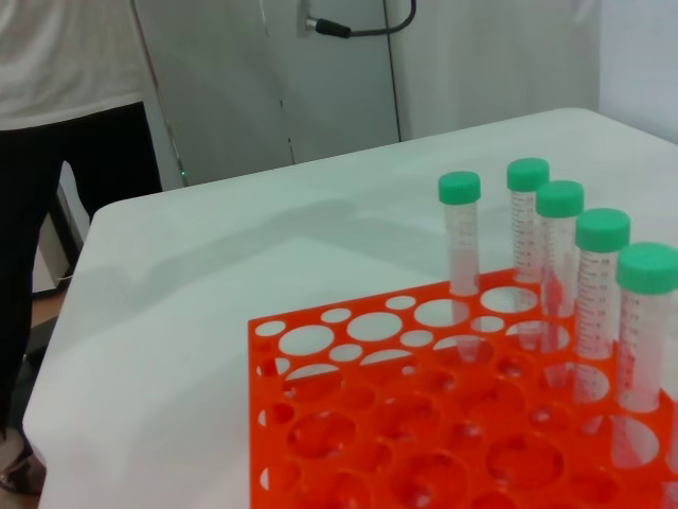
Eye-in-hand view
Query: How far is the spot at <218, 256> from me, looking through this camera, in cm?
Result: Looks like 58.6 cm.
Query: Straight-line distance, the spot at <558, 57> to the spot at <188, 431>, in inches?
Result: roughly 39.4 in
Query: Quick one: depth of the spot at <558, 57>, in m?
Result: Around 1.143 m.
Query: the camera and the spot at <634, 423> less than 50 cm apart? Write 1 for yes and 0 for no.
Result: 1
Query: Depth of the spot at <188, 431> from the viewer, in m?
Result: The depth is 0.386 m.
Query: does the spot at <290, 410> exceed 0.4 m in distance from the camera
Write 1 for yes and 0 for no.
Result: 0
